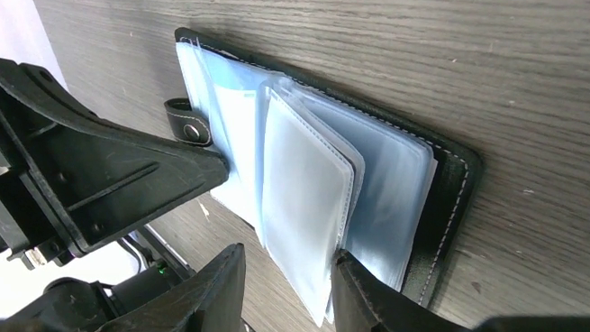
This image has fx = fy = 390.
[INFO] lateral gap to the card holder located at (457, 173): right: 0.05 m
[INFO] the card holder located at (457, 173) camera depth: 0.11 m
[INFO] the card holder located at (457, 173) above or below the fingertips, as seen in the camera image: above
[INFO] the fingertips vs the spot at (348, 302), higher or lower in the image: higher
